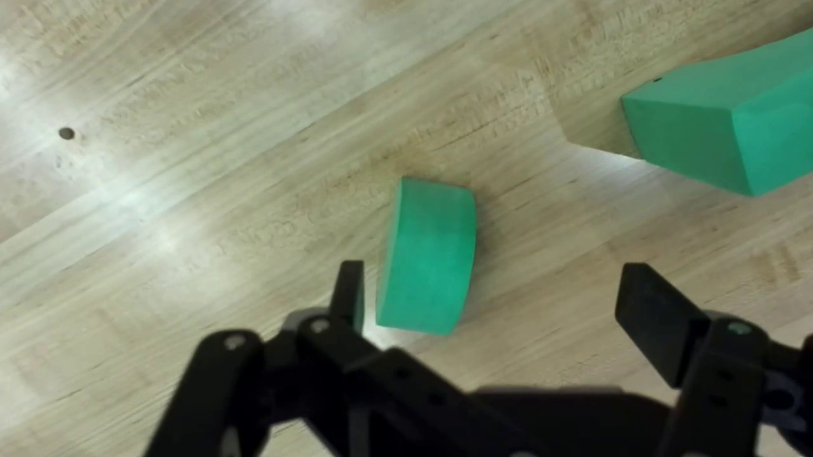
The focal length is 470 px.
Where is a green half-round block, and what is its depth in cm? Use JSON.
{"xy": [427, 254], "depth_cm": 20.6}
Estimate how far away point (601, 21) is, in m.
0.237
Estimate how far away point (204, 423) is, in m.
0.082
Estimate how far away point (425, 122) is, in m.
0.250
